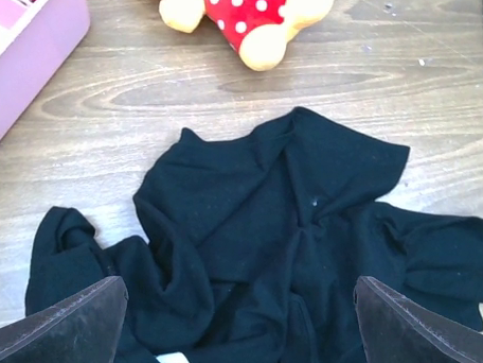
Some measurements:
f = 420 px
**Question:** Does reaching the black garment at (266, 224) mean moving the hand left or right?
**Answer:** right

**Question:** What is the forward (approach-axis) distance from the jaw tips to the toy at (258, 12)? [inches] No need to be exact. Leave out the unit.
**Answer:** 11

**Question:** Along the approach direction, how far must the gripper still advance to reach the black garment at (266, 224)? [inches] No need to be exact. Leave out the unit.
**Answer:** 6

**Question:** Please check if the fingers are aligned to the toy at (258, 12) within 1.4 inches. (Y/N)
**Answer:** Y.

